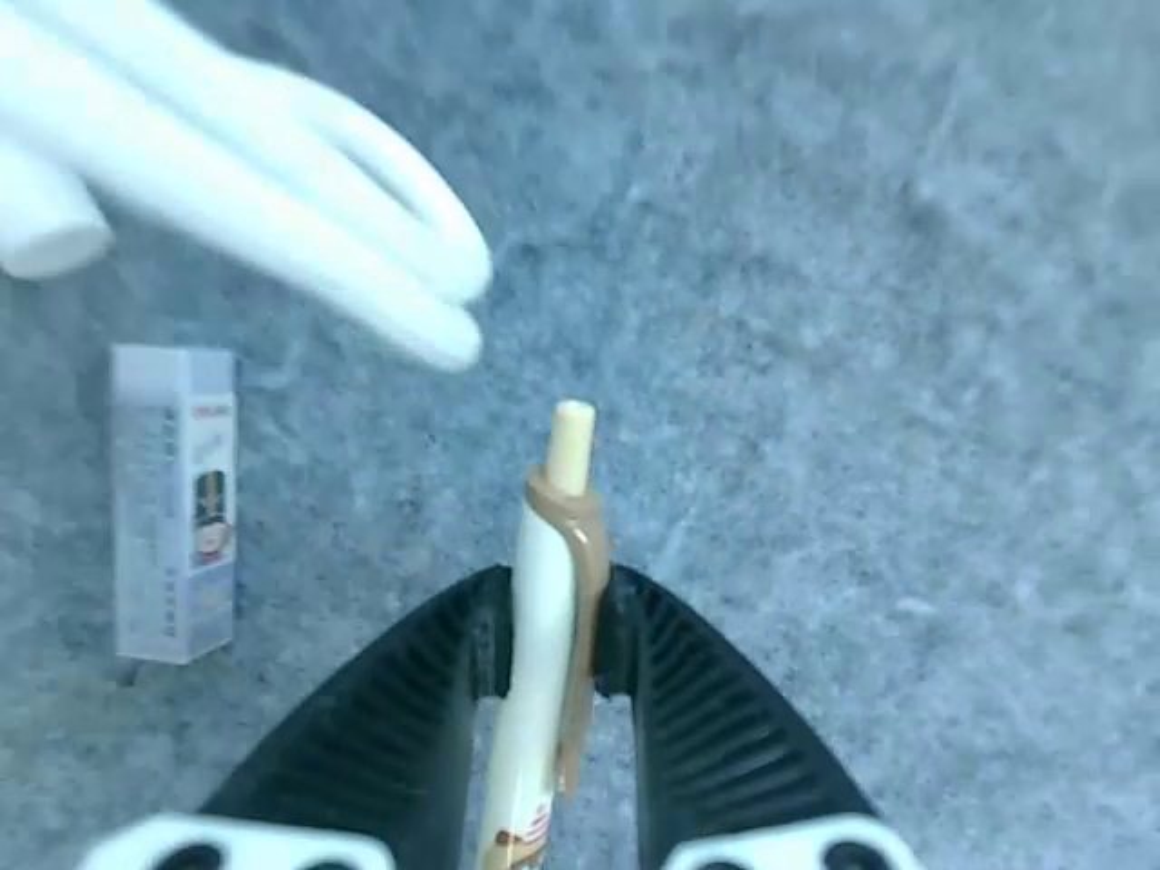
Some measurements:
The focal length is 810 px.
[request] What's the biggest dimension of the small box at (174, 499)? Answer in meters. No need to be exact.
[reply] 0.06 m
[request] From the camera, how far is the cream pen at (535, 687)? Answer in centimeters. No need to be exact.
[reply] 12 cm
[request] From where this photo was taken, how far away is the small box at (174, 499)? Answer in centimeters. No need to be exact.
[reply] 15 cm
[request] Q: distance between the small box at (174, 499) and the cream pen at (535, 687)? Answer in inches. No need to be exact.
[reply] 3 in
